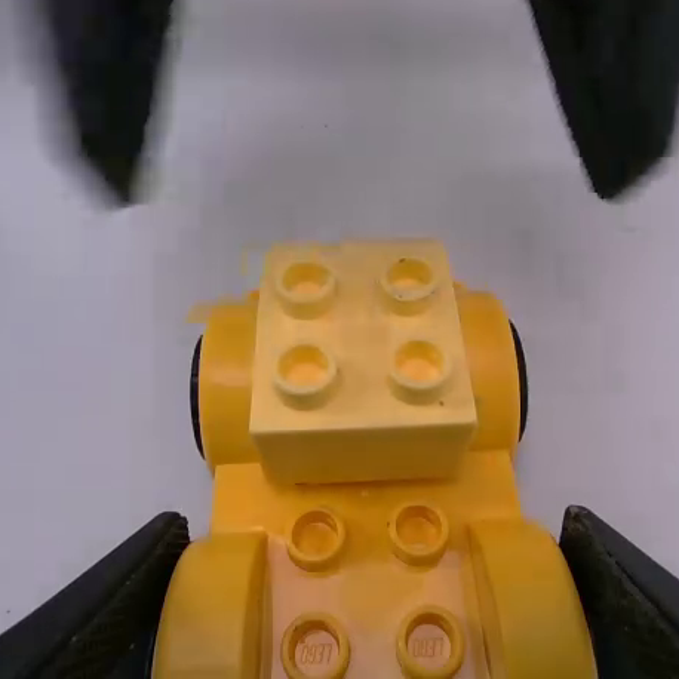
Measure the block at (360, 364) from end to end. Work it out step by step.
Physical size ≈ 4.0 cm
Endpoints: (355, 242), (365, 480)
Size in the image = √((365 − 355)² + (480 − 242)²) = 238 px
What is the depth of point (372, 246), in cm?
10.1
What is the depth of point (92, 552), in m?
0.113
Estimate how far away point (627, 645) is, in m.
0.071
